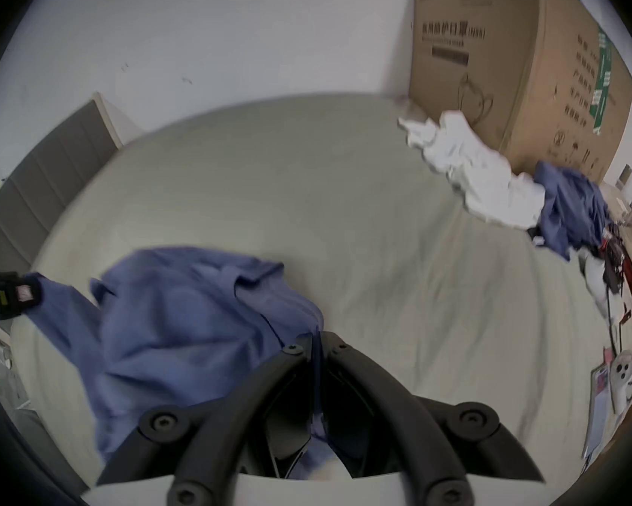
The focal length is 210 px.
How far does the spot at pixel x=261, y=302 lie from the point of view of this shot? 20.6 centimetres
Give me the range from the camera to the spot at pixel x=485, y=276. 20.6 centimetres
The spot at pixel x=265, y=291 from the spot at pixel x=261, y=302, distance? 1.2 centimetres
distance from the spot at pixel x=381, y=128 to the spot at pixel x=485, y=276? 40.7 centimetres
